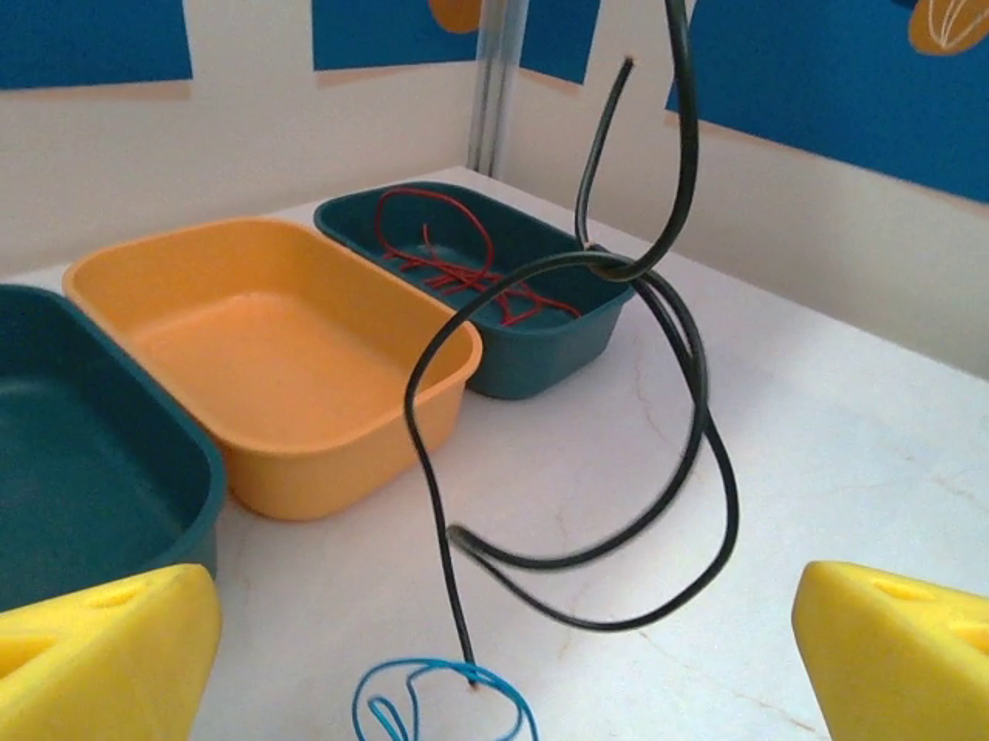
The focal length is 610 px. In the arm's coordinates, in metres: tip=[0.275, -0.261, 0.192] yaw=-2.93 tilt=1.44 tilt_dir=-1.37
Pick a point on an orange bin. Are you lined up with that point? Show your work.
Orange bin: pixel (278, 340)
Spot straight below the gripper: below the picture
Offset right in the picture ≈ -0.141 m
Offset up in the picture ≈ 0.312 m
Picture right, in the arm's axes = (cos(yaw), sin(yaw)) = (cos(-2.93), sin(-2.93)) = (-0.978, -0.210)
Picture up, in the arm's axes = (-sin(yaw), cos(yaw)) = (0.210, -0.978)
Move = offset right × picture right + offset up × picture up = -0.141 × (-0.978, -0.210) + 0.312 × (0.210, -0.978) = (0.203, -0.276) m
Target = tip + move = (0.275, -0.261) + (0.203, -0.276) = (0.478, -0.537) m
Distance to move = √(0.203² + (-0.276)²) = 0.343 m
Lined up (within 0.02 m)? 0.343 ≥ 0.02, so no
